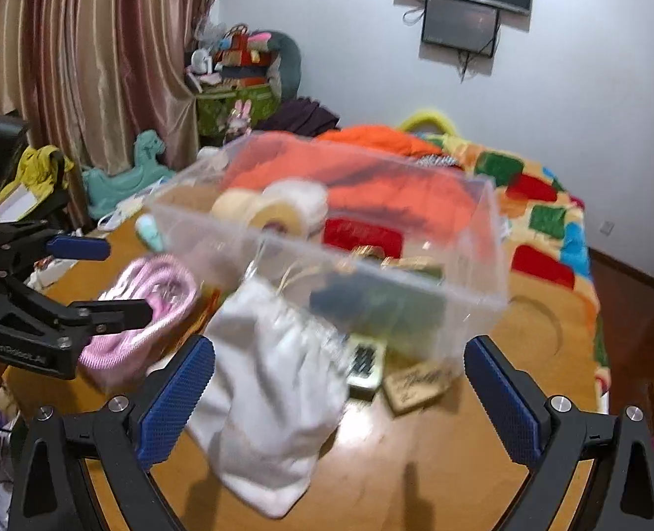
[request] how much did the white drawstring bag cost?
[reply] can't tell from the photo
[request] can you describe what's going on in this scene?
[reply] a cluttered wooden table holds a clear plastic container with rolls of tape and other odds and ends, with a white drawstring bag and a pink bundle of cord nearby. black gripper fingers with blue pads reach in from the edges. behind the table there's a colorful patchwork cloth, some orange fabric and shiny curtains.
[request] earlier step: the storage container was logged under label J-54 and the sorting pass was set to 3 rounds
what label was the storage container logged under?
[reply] the storage container was logged under label J-54.
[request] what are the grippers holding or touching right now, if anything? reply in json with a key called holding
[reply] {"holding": null}
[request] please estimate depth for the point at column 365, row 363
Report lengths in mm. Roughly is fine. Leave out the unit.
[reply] 178
